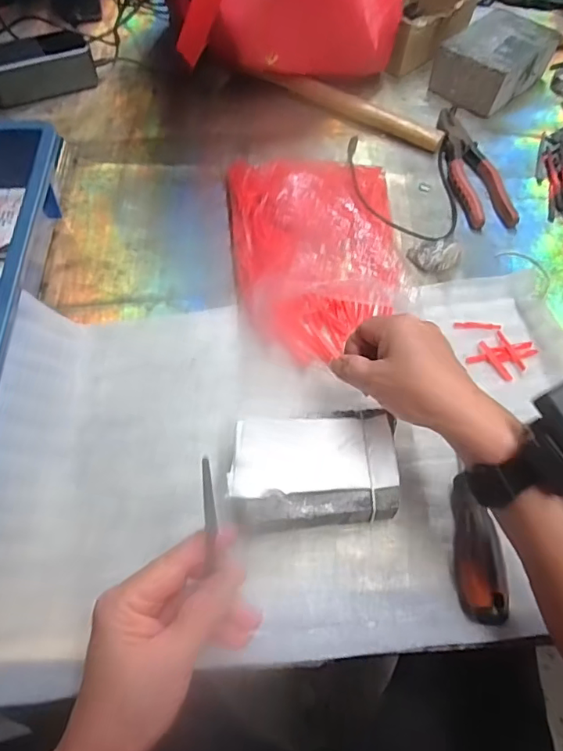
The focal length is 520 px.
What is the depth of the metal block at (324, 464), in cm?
39.2
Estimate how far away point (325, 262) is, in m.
0.48
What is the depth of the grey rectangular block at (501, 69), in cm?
70.1
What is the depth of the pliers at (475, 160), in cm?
61.7
